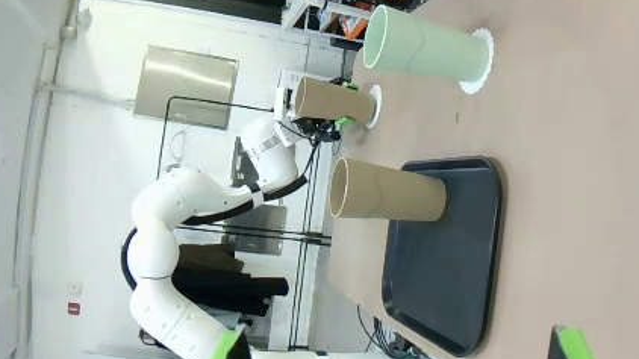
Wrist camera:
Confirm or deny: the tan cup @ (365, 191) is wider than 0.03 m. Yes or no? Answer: Yes.
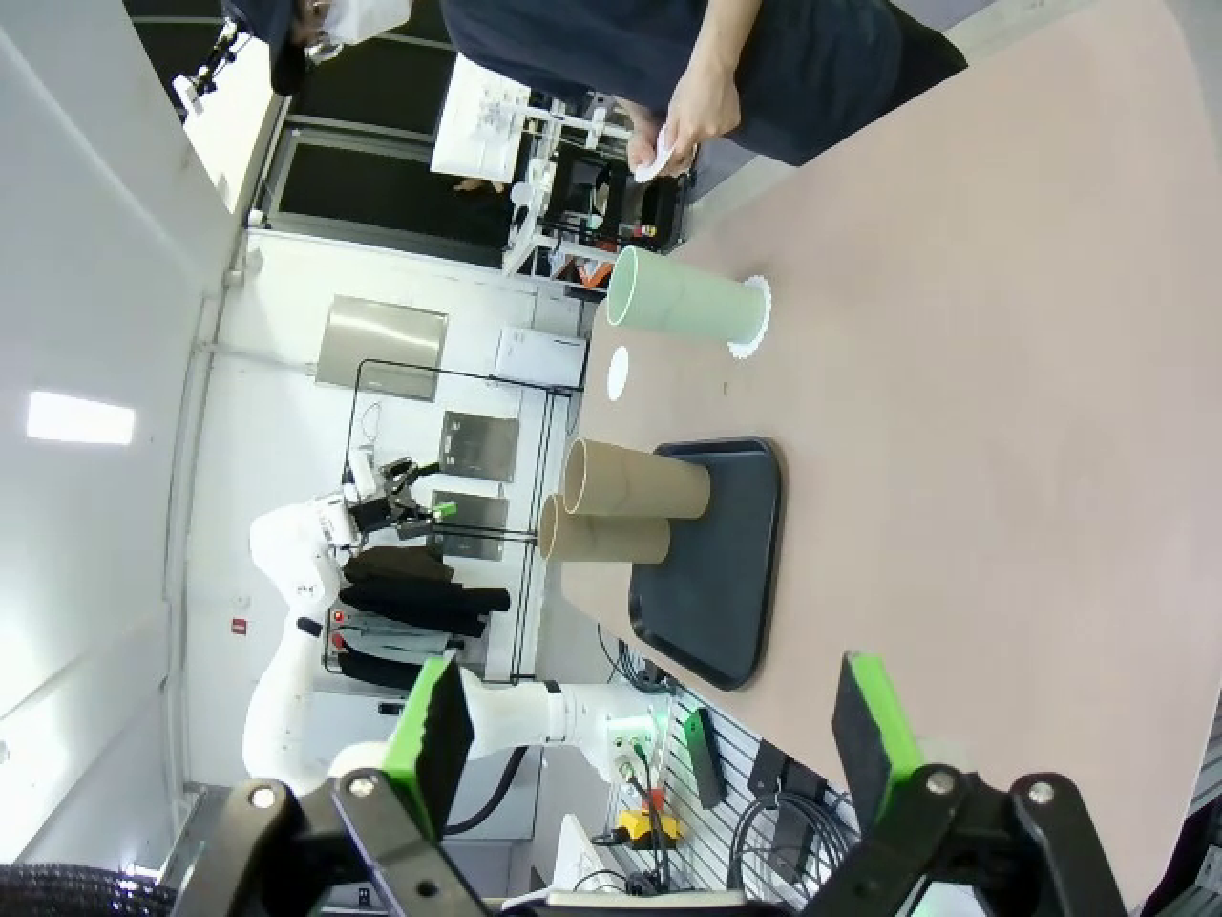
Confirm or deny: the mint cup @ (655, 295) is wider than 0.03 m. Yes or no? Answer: Yes.
